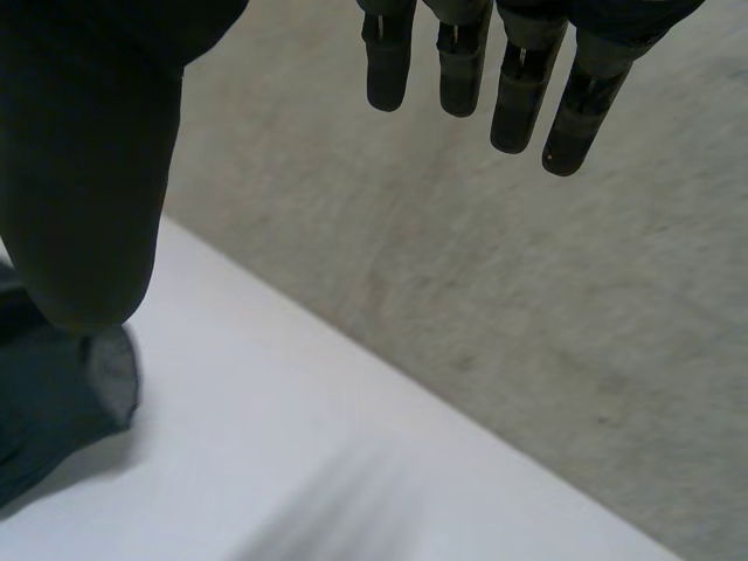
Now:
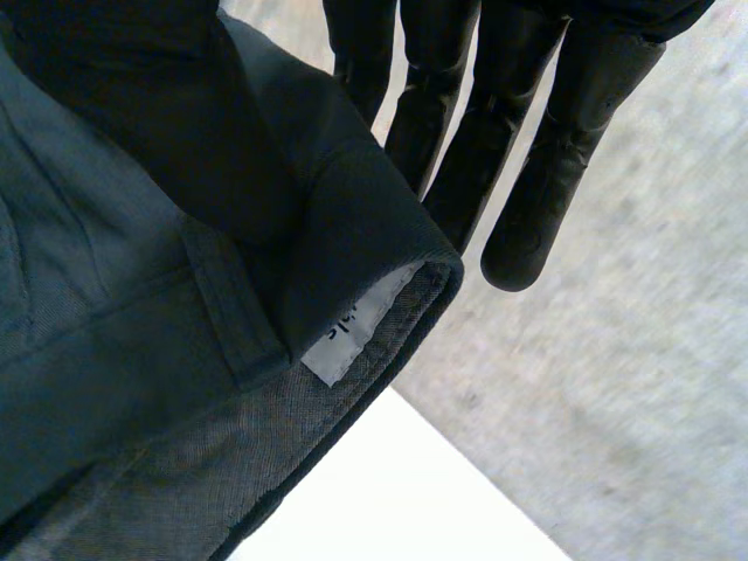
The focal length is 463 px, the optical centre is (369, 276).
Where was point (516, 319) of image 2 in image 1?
[495, 279]
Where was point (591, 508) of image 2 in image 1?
[589, 440]
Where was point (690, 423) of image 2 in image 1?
[662, 346]
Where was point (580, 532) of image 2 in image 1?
[582, 464]
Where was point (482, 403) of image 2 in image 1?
[476, 364]
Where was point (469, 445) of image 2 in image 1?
[470, 405]
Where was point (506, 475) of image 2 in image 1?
[508, 425]
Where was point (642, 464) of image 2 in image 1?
[627, 391]
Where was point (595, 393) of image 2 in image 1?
[576, 334]
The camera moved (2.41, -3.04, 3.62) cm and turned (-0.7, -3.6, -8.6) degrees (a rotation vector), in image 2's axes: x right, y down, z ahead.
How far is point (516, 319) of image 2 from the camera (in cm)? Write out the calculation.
Match in image 1: (495, 279)
Lens distortion: small
With the camera's turn undone = (495, 279) rotated by (0.7, 3.6, 8.6) degrees = (525, 295)
Shift in y = 295 - 319 = -24 px
Pixels from centre = 295 - 276 = 19 px
Depth = (focal length * move down - pixels from centre * move ahead) / shift = (463 * (-3.04) - 19 * 3.62) / (-24) = (-1407.52 - 68.78) / (-24) = -1476.3 / (-24) = 61.5 cm
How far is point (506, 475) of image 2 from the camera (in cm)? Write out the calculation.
Match in image 1: (508, 425)
Lens distortion: small
With the camera's turn undone = (508, 425) rotated by (0.7, 3.6, 8.6) degrees = (516, 443)
Shift in y = 443 - 475 = -32 px
Pixels from centre = 443 - 276 = 167 px
Depth = (focal length * move down - pixels from centre * move ahead) / shift = (463 * (-3.04) - 167 * 3.62) / (-32) = (-1407.52 - 604.54) / (-32) = -2012.06 / (-32) = 62.9 cm
